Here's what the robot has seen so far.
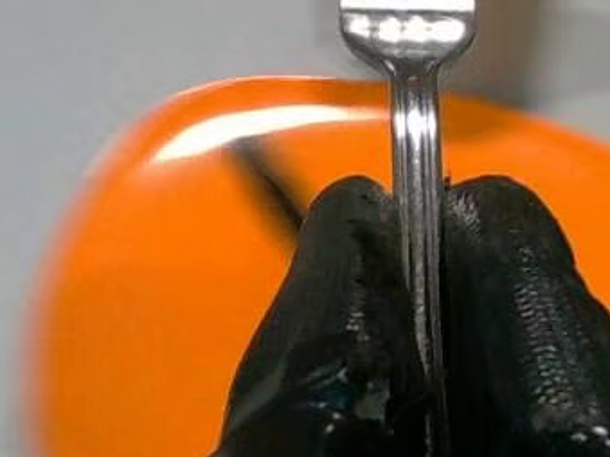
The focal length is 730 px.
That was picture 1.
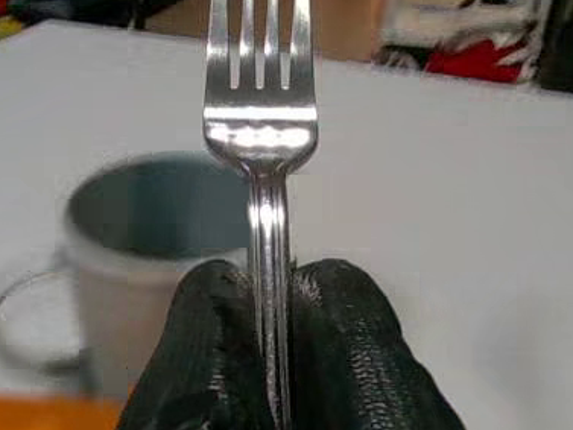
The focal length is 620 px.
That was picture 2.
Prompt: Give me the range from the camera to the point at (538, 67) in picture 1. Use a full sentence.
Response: The camera is separated from the point at (538, 67) in picture 1 by 0.361 metres.

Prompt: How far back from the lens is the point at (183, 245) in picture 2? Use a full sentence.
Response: The distance from the camera to the point at (183, 245) in picture 2 is 0.277 metres.

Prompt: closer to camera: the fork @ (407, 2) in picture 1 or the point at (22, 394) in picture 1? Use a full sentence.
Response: Comparing how far the fork @ (407, 2) in picture 1 and the point at (22, 394) in picture 1 are from the camera, the nearer is the fork @ (407, 2) in picture 1.

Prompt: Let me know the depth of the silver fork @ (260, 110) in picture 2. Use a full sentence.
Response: Judging by eye, the silver fork @ (260, 110) in picture 2 is 0.121 metres from the camera.

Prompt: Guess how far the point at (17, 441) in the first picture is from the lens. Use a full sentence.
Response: The point at (17, 441) in the first picture sits 0.220 metres from the camera.

